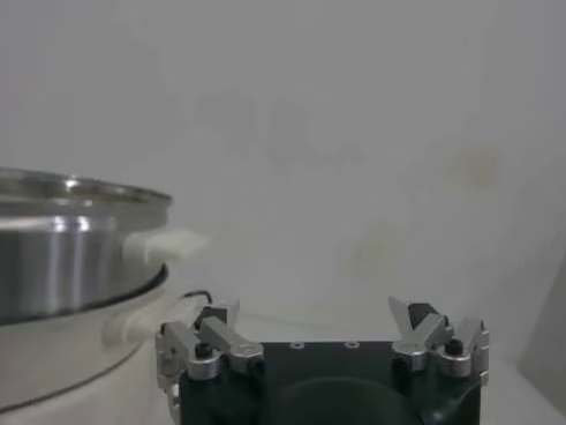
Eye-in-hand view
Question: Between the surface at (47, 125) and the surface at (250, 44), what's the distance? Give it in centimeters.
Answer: Approx. 40.9 centimeters.

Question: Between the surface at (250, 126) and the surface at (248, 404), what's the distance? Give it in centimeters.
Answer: Approx. 59.3 centimeters.

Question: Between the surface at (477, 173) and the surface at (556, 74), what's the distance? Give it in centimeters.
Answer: Approx. 19.7 centimeters.

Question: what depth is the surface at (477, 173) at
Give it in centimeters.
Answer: Approx. 62.1 centimeters.

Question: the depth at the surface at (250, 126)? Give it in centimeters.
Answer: Approx. 68.0 centimeters.

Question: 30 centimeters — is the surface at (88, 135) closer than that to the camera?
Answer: No.

